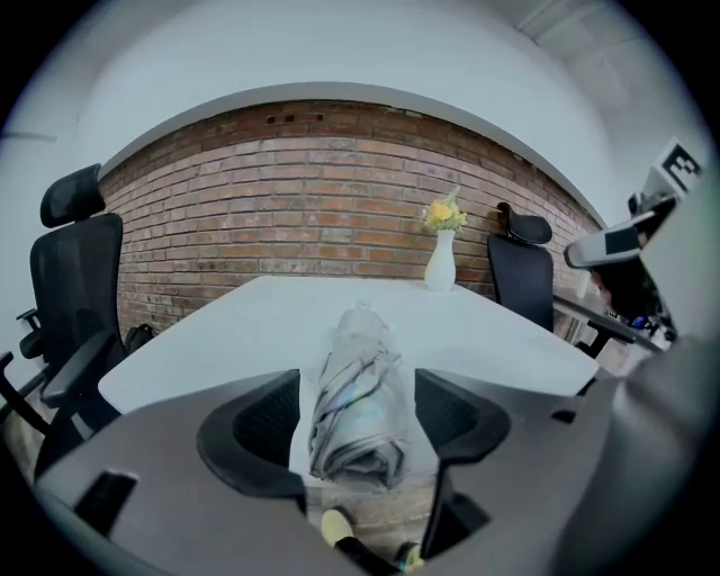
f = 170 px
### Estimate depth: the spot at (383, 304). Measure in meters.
The range from the camera to the spot at (383, 304) is 0.424m.

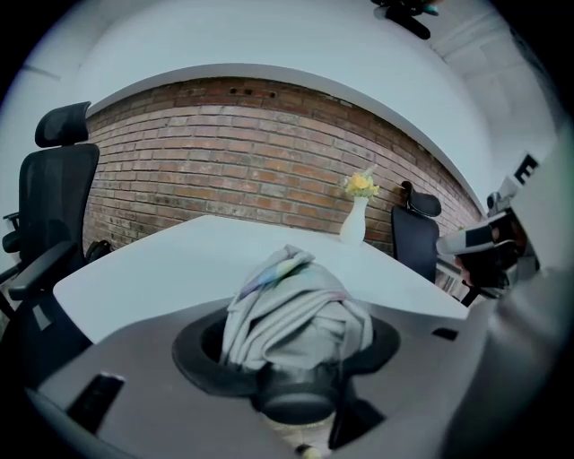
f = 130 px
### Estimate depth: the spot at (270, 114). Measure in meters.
The range from the camera to the spot at (270, 114) is 0.517m.

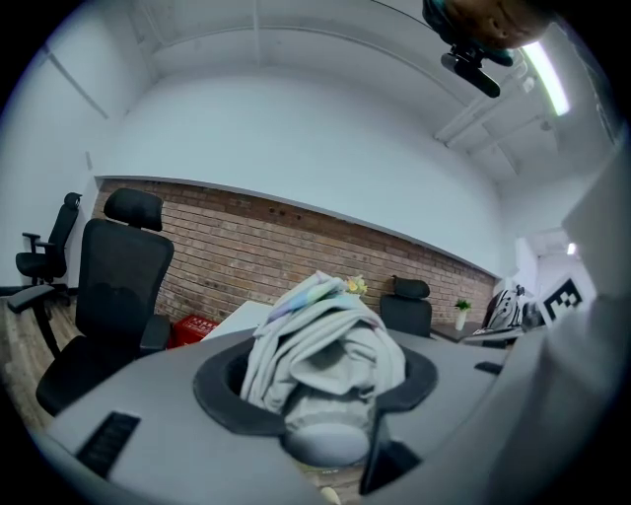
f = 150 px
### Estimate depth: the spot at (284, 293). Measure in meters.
The range from the camera to the spot at (284, 293) is 0.966m.

